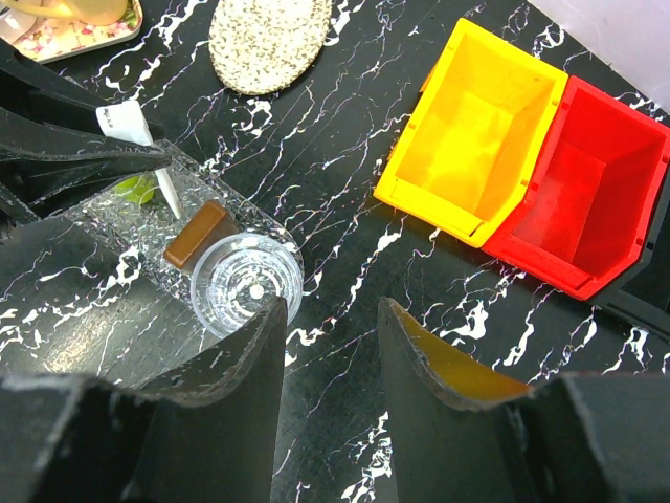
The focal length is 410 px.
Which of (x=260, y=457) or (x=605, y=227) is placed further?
(x=605, y=227)

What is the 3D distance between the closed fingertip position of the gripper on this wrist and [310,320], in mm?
260

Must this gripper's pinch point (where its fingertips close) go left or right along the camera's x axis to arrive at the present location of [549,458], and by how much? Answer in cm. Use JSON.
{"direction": "right", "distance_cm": 2.2}

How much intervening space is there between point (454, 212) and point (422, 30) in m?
0.23

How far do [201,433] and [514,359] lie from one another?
428 millimetres

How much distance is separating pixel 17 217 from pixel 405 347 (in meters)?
0.22

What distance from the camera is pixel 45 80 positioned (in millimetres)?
195

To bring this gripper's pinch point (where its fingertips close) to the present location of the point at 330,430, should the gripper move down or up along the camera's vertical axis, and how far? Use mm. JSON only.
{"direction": "down", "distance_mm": 147}

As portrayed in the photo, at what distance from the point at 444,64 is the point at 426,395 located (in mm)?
370

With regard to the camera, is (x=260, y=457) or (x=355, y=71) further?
(x=355, y=71)

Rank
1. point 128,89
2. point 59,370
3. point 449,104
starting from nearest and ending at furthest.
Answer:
point 59,370 < point 128,89 < point 449,104

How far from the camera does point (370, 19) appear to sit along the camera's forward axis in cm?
45.9

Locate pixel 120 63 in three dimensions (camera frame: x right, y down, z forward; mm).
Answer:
(-225, -198, 417)

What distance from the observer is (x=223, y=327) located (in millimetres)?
321

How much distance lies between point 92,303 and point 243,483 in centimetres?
37.0

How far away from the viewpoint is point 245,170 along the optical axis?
418mm

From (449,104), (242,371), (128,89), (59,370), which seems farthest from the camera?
(449,104)

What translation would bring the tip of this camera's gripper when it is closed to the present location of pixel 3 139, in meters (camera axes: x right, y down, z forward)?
(-0.132, -0.066, 0.012)

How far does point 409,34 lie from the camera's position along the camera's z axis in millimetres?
463

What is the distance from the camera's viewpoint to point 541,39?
0.48 metres

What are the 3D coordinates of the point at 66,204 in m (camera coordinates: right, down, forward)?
(-0.156, -0.029, 0.232)

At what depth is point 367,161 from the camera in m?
0.43

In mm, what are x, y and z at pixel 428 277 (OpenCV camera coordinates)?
(93, 22, 425)

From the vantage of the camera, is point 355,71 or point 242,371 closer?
point 242,371

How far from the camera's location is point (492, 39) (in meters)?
0.38

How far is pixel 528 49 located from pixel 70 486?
57.2cm

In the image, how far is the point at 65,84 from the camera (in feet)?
0.67
